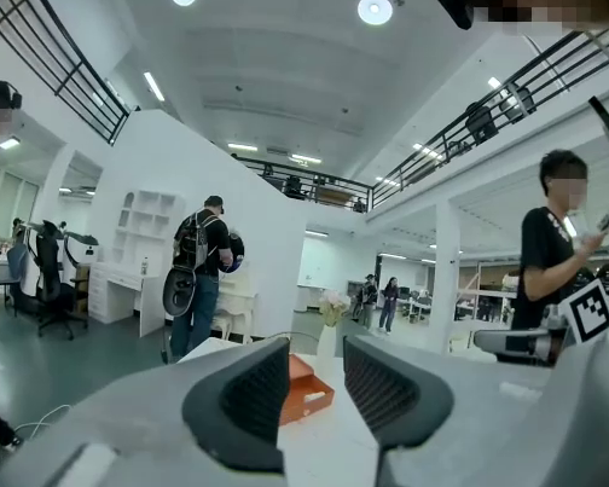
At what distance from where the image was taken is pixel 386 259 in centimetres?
541.9

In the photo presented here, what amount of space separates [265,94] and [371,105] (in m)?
3.07

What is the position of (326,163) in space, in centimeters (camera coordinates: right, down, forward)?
(90.3, -327.9, 709.9)

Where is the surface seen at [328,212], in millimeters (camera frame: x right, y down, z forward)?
(545, -730, 4167)

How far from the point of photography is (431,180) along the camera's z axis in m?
2.21

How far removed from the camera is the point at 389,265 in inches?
213.54

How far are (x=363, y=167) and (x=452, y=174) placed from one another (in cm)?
373.9

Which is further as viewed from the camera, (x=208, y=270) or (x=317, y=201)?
(x=317, y=201)

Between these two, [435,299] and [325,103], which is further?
[325,103]

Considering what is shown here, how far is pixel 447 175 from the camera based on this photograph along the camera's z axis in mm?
1935

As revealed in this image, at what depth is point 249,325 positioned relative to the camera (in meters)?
2.02

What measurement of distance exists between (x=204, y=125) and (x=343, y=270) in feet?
22.22

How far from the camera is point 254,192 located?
2.57 metres

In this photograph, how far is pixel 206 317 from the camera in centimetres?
165.2

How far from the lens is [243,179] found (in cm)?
256.0

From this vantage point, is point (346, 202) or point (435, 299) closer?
point (435, 299)

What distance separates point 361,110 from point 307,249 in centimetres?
433.7

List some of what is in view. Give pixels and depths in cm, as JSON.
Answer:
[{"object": "box", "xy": [308, 390], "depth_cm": 53.6}]
